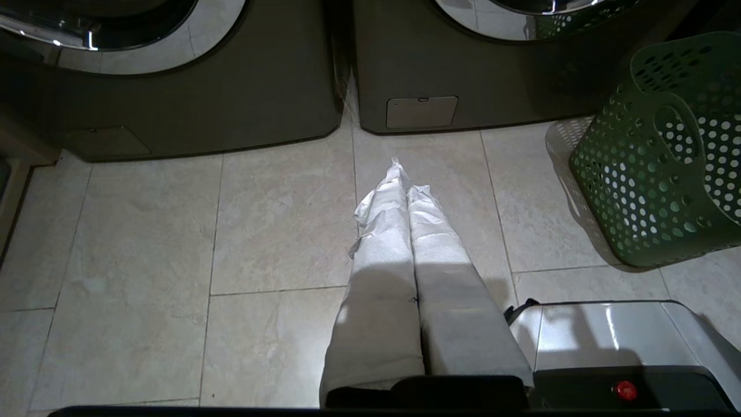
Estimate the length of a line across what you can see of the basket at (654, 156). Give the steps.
True span ≈ 44.1 cm
Edges: (654, 44), (654, 267)
Span in the image = 267 − 44 = 223 px
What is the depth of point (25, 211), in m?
0.940
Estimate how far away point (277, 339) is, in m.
0.811
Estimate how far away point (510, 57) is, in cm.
76.9
